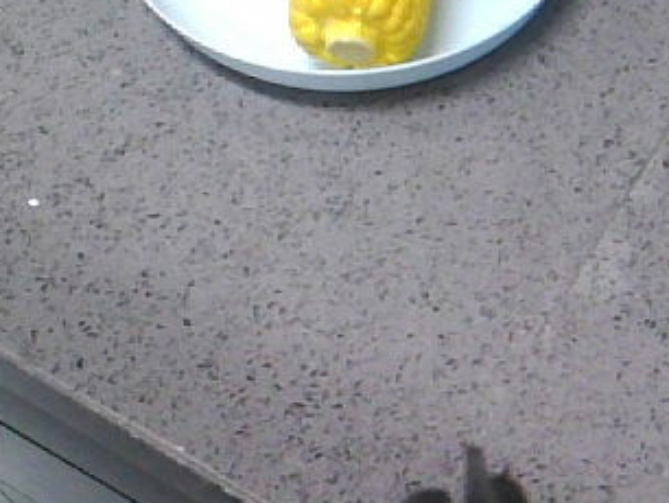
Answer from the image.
The point at (75, 300) lies at roughly 36.4 centimeters from the camera.
The point at (241, 57) sits 39.5 centimeters from the camera.
Looking through the camera, the point at (145, 414) is about 33.9 centimeters away.
Along the camera's viewing axis, the point at (600, 92) is 39.5 centimeters out.
In the real scene, the point at (241, 57) and the point at (611, 79) are separated by 13.7 centimeters, point to point.
The point at (121, 125) appears at a camera distance of 40.5 centimeters.
From the viewpoint of this photo, the point at (9, 9) is 44.2 centimeters away.
Measured in 3D, the distance from the point at (600, 92) to the point at (75, 300) is 20.0 centimeters.
